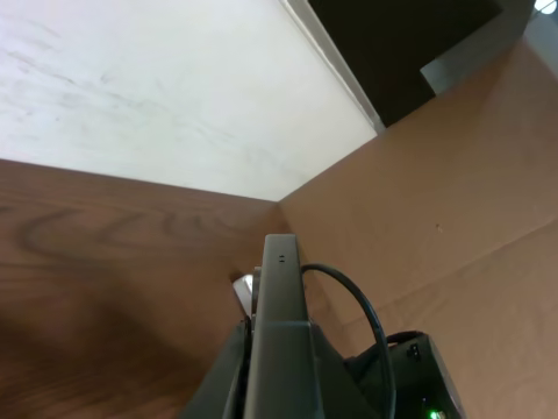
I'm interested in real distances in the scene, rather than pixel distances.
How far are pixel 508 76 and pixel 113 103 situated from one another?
890mm

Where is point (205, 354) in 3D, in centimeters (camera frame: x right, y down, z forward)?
(-10.8, 21.2, 55.4)

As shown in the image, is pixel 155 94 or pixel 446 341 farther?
pixel 446 341

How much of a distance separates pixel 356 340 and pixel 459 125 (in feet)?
2.071

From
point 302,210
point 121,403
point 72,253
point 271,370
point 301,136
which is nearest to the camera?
point 271,370

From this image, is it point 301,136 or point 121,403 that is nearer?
point 121,403

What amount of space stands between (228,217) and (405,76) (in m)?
0.530

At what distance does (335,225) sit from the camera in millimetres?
1077

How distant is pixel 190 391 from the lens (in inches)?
19.47

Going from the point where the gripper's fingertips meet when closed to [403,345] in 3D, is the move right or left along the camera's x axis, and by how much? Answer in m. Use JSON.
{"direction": "right", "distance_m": 0.083}

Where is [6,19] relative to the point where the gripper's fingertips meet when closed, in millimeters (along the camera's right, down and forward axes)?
(-225, -190, 218)

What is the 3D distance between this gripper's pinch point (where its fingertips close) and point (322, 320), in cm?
91.8

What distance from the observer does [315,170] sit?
3.498ft

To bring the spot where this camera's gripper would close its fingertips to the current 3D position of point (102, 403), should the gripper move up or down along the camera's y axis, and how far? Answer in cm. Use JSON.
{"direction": "down", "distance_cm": 16.6}

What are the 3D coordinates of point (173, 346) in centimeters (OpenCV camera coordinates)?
(-14.2, 18.5, 51.3)

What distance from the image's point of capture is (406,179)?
0.993 m

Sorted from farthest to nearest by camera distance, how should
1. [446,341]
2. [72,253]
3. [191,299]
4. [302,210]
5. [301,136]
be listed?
[302,210] > [446,341] > [301,136] > [191,299] > [72,253]

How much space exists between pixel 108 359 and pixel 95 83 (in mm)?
305

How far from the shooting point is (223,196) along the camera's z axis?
89.0 centimetres

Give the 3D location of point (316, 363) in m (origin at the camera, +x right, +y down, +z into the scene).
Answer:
(0.007, 0.029, 0.072)

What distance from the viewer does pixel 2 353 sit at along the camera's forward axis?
0.341 meters

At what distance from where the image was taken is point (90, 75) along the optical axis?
40.4 centimetres

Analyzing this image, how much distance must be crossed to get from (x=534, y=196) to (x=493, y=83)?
29.0 centimetres

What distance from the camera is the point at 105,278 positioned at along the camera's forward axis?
0.479m

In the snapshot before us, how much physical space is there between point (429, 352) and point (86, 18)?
0.396 meters

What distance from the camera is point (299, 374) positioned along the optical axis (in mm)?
68

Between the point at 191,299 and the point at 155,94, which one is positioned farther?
the point at 191,299
